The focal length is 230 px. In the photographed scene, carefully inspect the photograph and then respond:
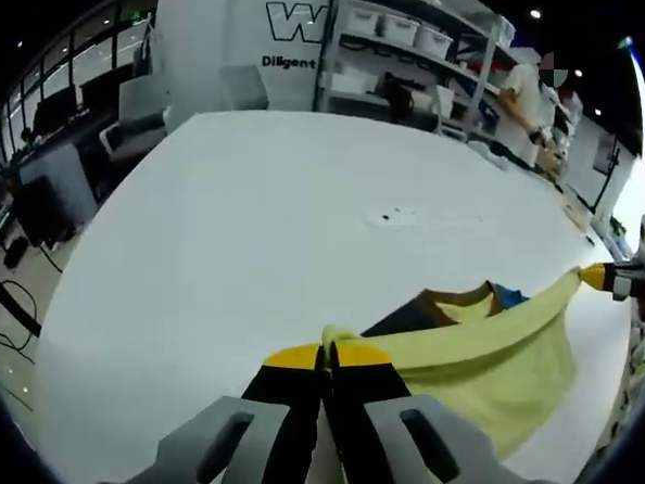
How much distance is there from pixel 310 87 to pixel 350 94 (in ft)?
2.261

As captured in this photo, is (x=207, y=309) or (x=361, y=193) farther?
(x=361, y=193)

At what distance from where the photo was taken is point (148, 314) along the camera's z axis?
0.172 meters

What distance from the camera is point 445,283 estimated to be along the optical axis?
0.253 m

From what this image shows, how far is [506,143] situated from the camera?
3.043ft

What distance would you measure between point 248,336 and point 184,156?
41.3 cm

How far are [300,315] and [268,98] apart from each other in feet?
7.890

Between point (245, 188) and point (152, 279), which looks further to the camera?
point (245, 188)

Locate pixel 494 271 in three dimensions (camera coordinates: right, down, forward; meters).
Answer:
(0.264, 0.046, 0.280)

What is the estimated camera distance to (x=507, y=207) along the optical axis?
458 millimetres

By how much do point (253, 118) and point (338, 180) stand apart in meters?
0.435

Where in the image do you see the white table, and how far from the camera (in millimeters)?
(264, 231), 275 millimeters

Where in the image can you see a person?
(526, 100)

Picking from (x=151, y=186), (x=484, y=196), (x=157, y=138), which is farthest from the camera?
(x=157, y=138)

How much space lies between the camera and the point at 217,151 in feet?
1.399

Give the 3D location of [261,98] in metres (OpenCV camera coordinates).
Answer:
(-0.488, -1.140, 1.529)

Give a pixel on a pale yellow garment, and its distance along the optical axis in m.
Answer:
[493, 355], 0.159 m

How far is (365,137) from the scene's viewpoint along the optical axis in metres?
0.598

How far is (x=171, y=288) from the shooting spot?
0.199m

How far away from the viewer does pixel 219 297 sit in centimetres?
20.3
